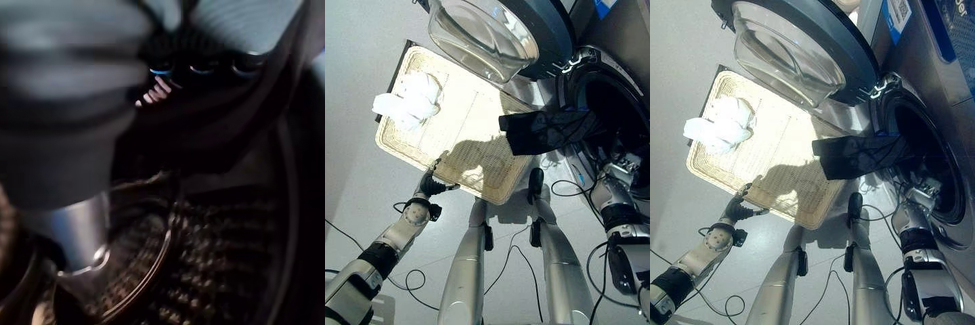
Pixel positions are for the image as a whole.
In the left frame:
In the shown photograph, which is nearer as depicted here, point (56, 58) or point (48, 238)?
point (56, 58)

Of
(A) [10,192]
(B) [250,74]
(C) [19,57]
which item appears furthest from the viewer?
(B) [250,74]

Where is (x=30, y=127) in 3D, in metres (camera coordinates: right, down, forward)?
(-0.034, -0.009, 0.057)

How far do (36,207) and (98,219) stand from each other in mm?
20

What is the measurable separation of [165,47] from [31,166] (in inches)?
2.11

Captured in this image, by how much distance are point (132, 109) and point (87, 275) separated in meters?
0.068

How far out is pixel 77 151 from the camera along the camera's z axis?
0.065 m

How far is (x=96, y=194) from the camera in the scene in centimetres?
7.8

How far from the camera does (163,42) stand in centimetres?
6.7

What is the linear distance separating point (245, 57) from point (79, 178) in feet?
0.243

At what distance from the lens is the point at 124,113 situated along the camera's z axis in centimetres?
6.7

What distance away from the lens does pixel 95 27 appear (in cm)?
4.9

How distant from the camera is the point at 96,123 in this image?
6.2 cm

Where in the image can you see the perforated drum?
(221, 257)

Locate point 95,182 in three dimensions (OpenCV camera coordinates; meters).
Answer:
(-0.023, 0.007, 0.075)

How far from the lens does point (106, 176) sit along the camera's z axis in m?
0.078

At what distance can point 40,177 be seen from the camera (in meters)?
0.066

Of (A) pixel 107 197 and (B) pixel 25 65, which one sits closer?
(B) pixel 25 65
